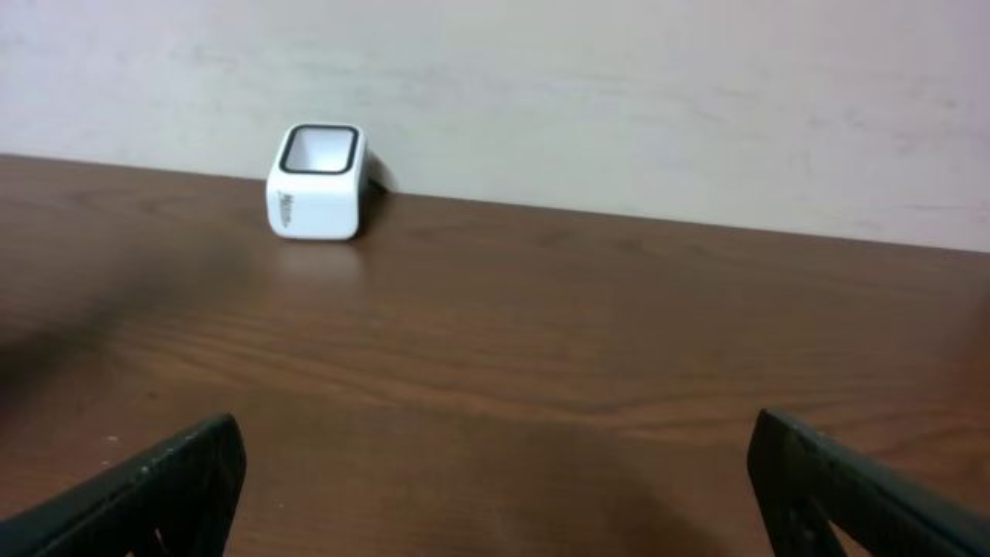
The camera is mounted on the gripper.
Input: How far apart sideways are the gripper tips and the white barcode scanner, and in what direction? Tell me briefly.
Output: Something like 16.2 cm left.
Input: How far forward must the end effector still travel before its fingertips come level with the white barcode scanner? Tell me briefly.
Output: The white barcode scanner: 39.2 cm.
